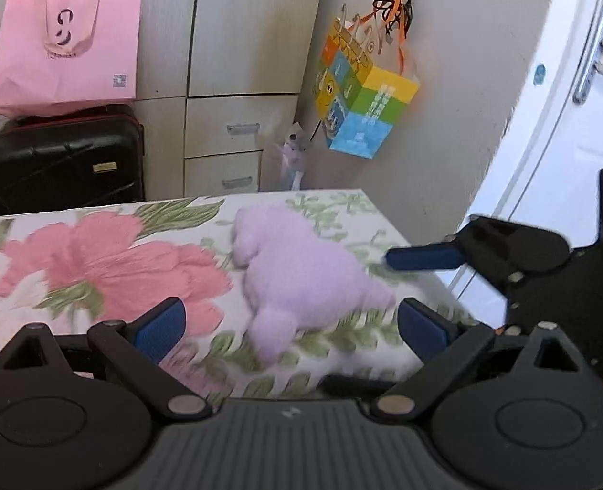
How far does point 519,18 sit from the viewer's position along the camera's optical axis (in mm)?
386

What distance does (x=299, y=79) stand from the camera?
963 millimetres

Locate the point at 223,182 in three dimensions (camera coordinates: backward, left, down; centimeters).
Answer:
(-108.2, 24.4, -19.5)

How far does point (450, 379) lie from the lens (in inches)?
2.84

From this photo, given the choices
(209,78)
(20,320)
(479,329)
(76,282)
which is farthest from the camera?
(209,78)

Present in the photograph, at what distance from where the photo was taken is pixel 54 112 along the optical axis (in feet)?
1.817

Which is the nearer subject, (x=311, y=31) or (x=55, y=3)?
(x=55, y=3)

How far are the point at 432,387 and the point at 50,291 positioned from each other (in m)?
0.216

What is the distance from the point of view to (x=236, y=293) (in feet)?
0.728

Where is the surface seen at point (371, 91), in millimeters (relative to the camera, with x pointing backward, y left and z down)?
(-581, -126, -269)

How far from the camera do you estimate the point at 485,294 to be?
81.9cm

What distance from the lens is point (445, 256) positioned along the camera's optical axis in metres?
0.222

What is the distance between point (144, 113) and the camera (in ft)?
2.627

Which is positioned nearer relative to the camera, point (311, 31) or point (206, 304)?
point (206, 304)

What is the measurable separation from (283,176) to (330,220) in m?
0.735

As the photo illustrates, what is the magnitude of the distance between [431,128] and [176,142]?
2.177 feet

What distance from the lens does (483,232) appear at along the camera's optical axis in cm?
21.4

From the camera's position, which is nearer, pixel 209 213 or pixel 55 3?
pixel 209 213

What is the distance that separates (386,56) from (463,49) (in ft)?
0.506

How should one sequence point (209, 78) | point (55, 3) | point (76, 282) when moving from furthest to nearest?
1. point (209, 78)
2. point (55, 3)
3. point (76, 282)

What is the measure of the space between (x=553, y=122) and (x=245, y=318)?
24.05 inches

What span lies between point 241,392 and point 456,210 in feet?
1.752

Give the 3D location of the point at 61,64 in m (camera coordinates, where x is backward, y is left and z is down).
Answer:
(-0.506, 0.464, -0.340)
